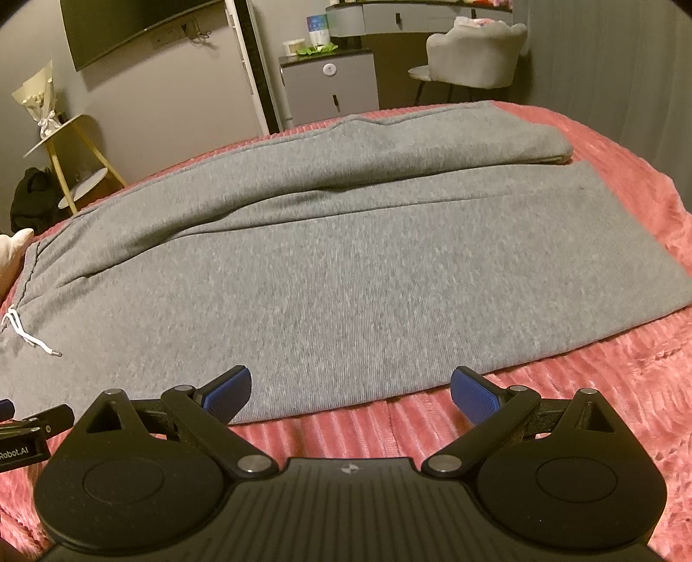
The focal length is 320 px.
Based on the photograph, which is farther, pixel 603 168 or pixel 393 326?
pixel 603 168

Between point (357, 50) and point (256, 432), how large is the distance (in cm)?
162.4

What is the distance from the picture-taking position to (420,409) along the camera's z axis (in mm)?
245

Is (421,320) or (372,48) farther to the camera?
(372,48)

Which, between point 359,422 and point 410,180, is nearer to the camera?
point 359,422

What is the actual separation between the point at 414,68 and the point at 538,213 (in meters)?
1.486

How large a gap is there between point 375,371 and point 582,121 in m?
1.483

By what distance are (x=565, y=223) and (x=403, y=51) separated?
4.953 feet

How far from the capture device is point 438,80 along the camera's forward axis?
1.255 metres

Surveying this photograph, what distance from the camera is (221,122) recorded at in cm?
166.5

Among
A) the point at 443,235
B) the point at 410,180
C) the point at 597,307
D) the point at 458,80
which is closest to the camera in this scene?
the point at 597,307

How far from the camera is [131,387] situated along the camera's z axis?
264 millimetres

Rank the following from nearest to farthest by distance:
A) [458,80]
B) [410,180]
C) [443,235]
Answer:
[443,235], [410,180], [458,80]

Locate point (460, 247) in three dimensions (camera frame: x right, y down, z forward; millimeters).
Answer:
(107, -47, 311)

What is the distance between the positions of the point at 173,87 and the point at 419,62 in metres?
1.430

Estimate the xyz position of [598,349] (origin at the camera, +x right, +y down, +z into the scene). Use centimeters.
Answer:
(22.6, 5.2, 23.2)

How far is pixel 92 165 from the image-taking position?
1.471 m

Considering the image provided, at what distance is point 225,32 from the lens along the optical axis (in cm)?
128.2

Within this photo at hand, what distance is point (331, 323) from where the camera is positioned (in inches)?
11.29

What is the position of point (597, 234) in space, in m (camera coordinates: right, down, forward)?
(0.281, -0.068, 0.290)

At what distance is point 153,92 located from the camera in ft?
4.573

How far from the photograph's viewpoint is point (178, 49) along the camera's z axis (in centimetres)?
126.3

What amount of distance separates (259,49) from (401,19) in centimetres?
72.7
